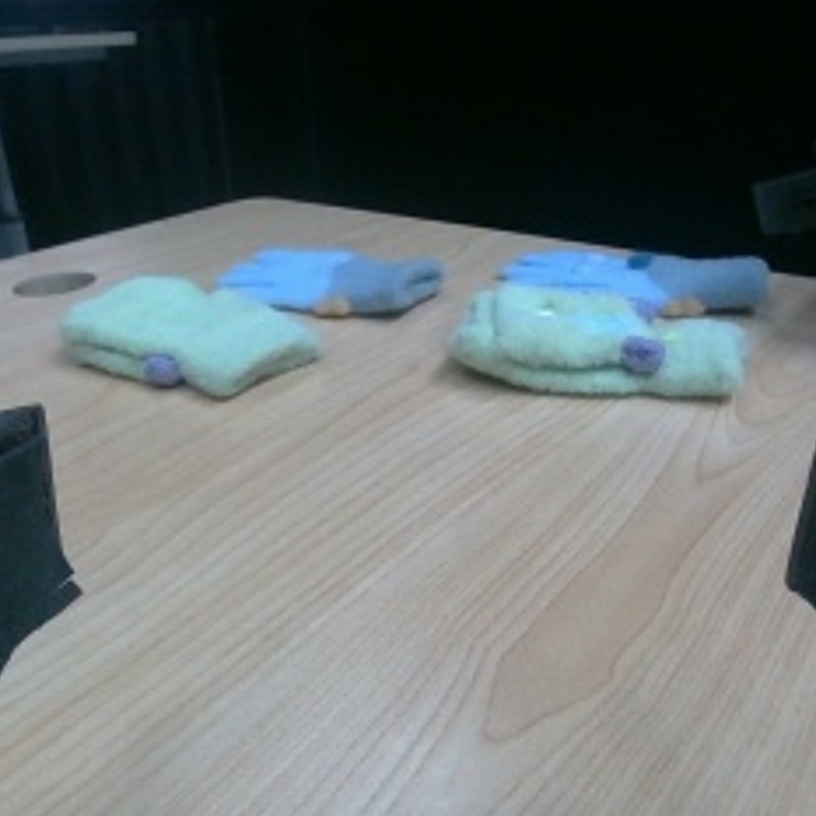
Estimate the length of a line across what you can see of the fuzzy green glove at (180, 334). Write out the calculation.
Real size ≈ 10.9 cm
Edges: (76, 308), (300, 365)
Size in pixels = √((300 - 76)² + (365 - 308)²) = 231 px
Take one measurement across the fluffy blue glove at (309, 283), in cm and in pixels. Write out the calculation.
Real size ≈ 12.5 cm
Edges: (222, 283), (439, 283)
Size in pixels = 439 - 222 = 217 px
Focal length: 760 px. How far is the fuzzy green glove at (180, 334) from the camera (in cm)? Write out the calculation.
Distance from the camera = focal length × real size / size in pixels = 760 × 10.9 / 231 = 35.9 cm
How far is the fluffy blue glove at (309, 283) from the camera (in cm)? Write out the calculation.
Distance from the camera = focal length × real size / size in pixels = 760 × 12.5 / 217 = 43.8 cm
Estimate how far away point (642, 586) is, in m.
0.198
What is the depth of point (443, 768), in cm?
15.3
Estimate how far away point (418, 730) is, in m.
0.161
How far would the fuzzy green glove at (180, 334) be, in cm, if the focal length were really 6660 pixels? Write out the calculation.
Distance from the camera = focal length × real size / size in pixels = 6660 × 10.9 / 231 = 314.3 cm
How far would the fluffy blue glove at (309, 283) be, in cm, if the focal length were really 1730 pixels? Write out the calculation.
Distance from the camera = focal length × real size / size in pixels = 1730 × 12.5 / 217 = 99.7 cm
